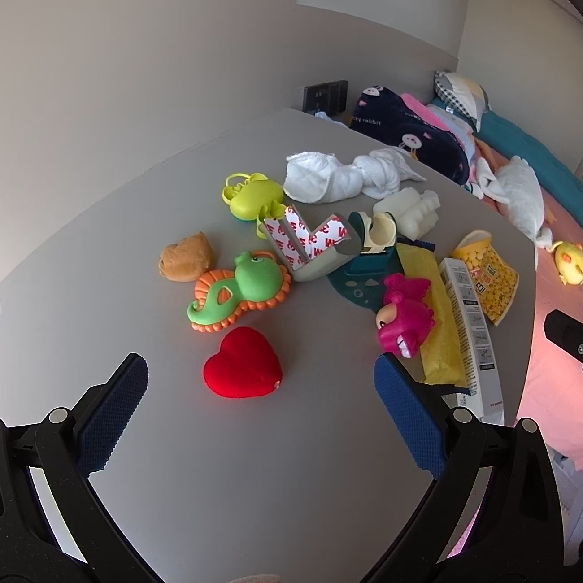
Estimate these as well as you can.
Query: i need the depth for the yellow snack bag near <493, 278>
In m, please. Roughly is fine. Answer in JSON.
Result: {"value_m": 0.21}
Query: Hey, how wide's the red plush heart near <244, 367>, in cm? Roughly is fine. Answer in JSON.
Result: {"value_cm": 4}
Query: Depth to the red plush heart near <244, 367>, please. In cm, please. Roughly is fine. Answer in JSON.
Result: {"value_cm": 16}
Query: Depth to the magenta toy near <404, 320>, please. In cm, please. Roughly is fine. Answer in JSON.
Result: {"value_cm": 16}
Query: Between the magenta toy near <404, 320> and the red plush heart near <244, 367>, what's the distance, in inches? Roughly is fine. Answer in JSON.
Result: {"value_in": 4}
